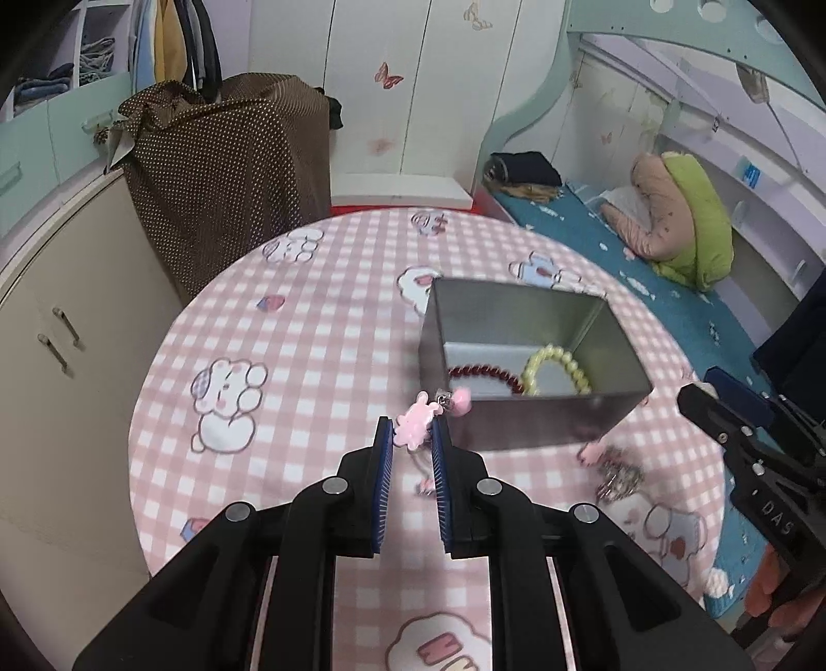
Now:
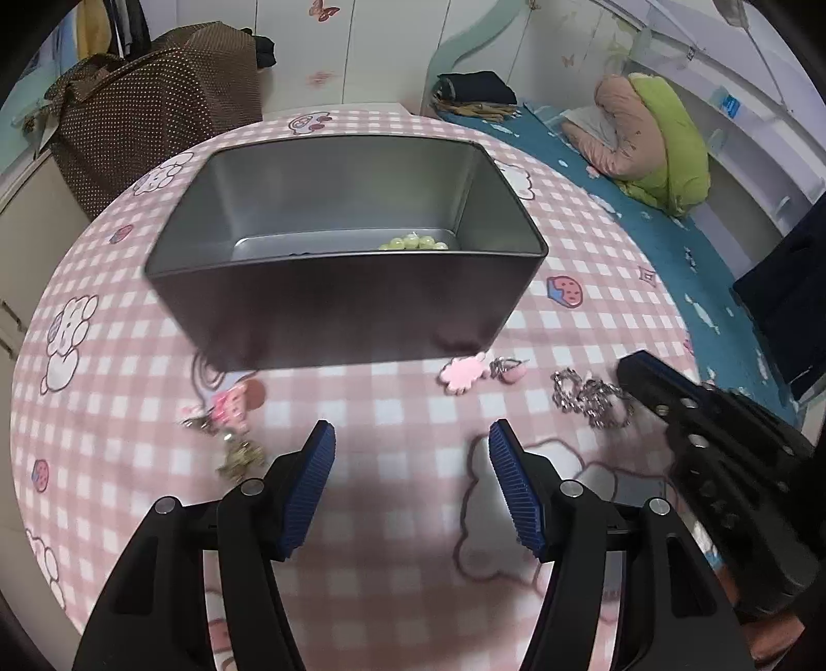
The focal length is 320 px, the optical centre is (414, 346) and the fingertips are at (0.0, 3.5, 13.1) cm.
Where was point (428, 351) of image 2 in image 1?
[570, 439]
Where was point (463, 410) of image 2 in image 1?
[592, 475]
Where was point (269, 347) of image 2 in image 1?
[474, 436]
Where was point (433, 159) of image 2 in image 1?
[573, 306]
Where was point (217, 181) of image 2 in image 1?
[435, 303]
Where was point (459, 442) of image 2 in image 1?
[592, 495]
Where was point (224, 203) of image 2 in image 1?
[441, 319]
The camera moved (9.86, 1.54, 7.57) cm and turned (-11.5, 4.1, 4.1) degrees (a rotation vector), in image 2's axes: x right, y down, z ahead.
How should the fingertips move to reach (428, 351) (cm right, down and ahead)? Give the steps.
Same point in image 1: (570, 439)
Lens distortion: too large to triangulate
Depth ≈ 14.9 cm
Right of the camera = (x - centre x) * depth / focal length = (428 - 414) * 14.9 / 320 = 0.7 cm
Down from the camera = (y - centre y) * depth / focal length = (351 - 346) * 14.9 / 320 = 0.2 cm
From the fingertips = (right, down, depth) - fingertips = (0.7, 0.2, 14.9) - (0.0, 3.5, 13.1) = (0.7, -3.3, 1.8) cm
If I closed now, would that point be between the fingertips? no
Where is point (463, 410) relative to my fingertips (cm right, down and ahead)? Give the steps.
Same point in image 1: (592, 475)
Lens distortion: too large to triangulate
Depth ≈ 14.3 cm
Right of the camera = (x - centre x) * depth / focal length = (463 - 414) * 14.3 / 320 = 2.2 cm
Down from the camera = (y - centre y) * depth / focal length = (410 - 346) * 14.3 / 320 = 2.9 cm
From the fingertips = (right, down, depth) - fingertips = (2.2, 2.9, 14.3) - (0.0, 3.5, 13.1) = (2.2, -0.6, 1.2) cm
If I closed now, would that point be between the fingertips? maybe
